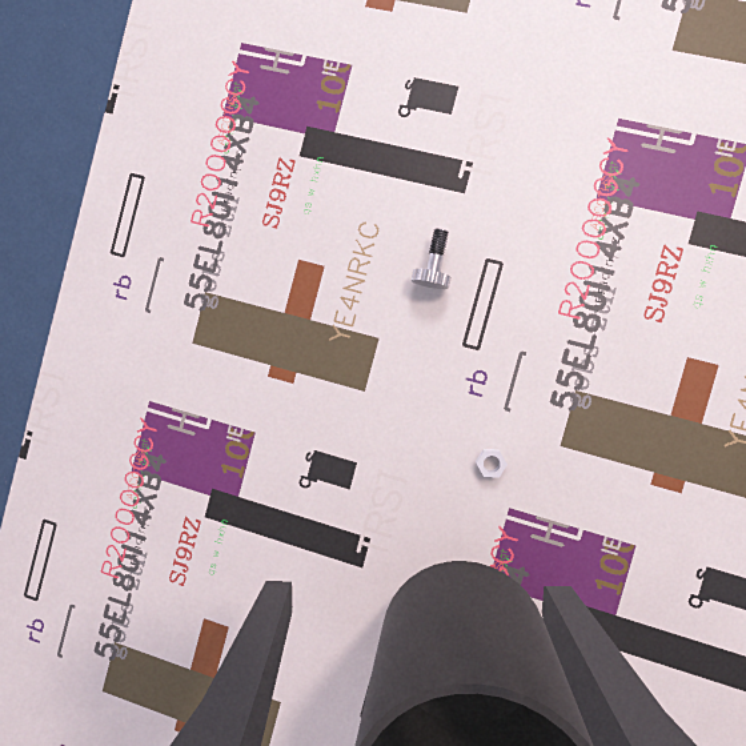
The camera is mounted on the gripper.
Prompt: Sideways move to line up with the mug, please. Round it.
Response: 0.02 metres right

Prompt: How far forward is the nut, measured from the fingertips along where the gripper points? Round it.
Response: 0.12 metres

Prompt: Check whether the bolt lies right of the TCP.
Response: yep

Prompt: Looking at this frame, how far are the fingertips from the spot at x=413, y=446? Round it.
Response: 0.13 metres

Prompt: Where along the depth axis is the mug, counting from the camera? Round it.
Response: 0.18 metres

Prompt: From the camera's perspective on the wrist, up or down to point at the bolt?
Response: up

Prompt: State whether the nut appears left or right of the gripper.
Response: right

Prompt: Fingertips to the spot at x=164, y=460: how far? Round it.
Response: 0.19 metres

